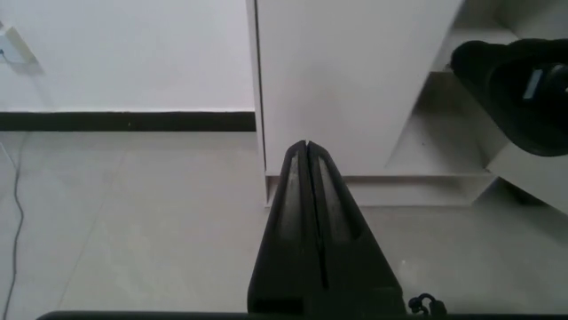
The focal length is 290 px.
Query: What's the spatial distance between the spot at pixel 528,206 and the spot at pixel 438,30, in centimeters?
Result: approx. 56.6 centimeters
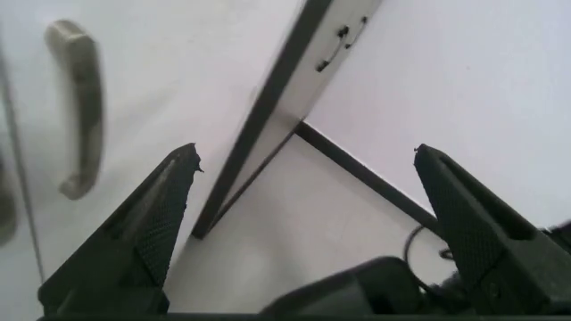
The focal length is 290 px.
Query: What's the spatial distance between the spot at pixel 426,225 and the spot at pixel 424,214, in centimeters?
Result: approx. 7.3 centimeters
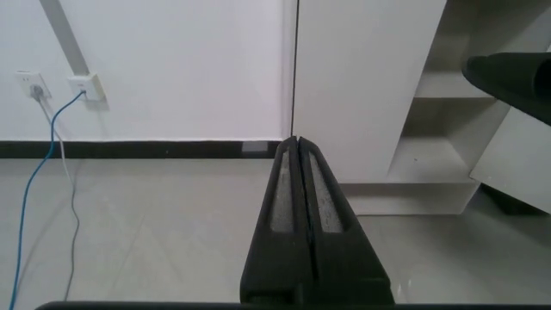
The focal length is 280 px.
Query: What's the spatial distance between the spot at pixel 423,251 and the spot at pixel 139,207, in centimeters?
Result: approx. 71.4 centimeters
